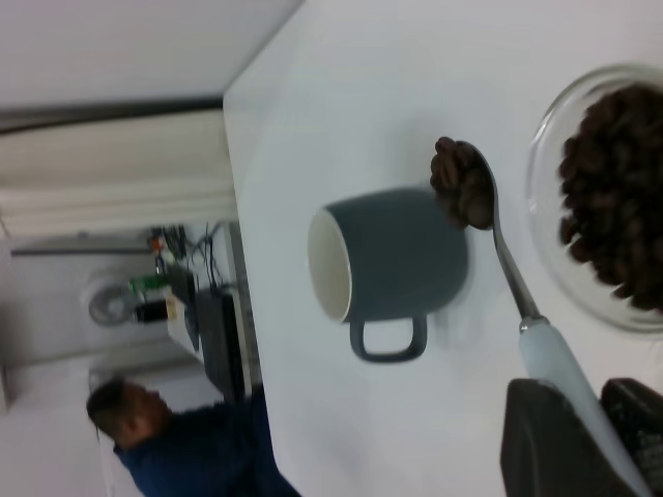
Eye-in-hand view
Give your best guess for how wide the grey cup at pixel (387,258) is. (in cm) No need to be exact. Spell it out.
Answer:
Eleven centimetres
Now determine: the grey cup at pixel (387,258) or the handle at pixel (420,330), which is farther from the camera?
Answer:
The handle
